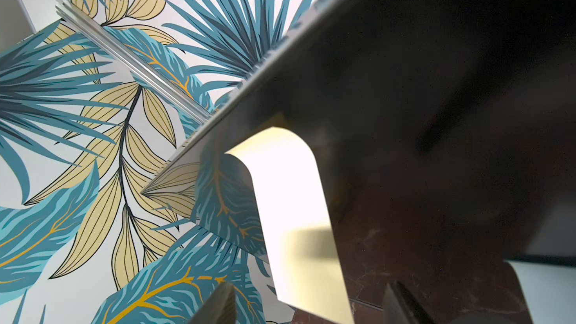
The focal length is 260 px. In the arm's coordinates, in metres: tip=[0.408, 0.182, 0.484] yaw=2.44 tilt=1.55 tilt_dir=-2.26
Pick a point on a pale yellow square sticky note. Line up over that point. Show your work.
Pale yellow square sticky note: pixel (292, 198)
Spot straight below the gripper: (325, 305)
Gap right in the picture ≈ 0.009 m, after correcting for the viewing angle (in raw pixels, the point is left of the landing spot)
Gap up in the picture ≈ 0.026 m
Picture right, in the arm's axes = (cos(yaw), sin(yaw)) = (cos(2.44), sin(2.44)) = (-0.764, 0.645)
Picture up, in the arm's axes = (-sin(yaw), cos(yaw)) = (-0.645, -0.764)
Move = gap right * picture right + gap up * picture up = 0.009 * (-0.764, 0.645) + 0.026 * (-0.645, -0.764) = (-0.024, -0.014) m
Target = tip + move = (0.408, 0.182) + (-0.024, -0.014) = (0.384, 0.168) m
Length of the move = sqrt((-0.024)^2 + (-0.014)^2) = 0.028 m
Lined up to begin with (within 0.02 m)? 0.028 >= 0.02, so no
